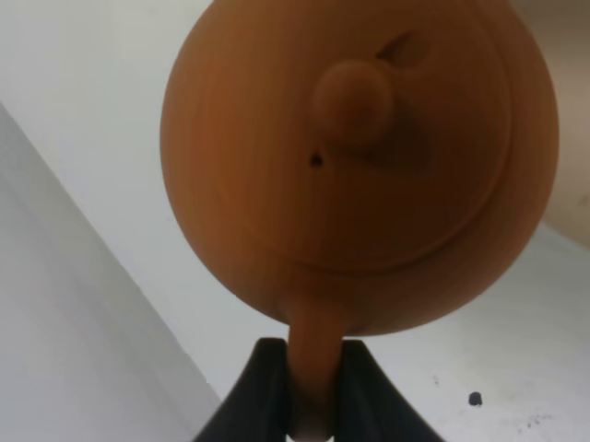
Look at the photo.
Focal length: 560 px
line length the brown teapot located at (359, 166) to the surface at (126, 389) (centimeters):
33.9
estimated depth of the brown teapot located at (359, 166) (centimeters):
9.1
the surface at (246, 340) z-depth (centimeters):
33.8
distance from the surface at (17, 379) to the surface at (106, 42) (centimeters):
21.6
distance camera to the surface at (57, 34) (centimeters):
31.4
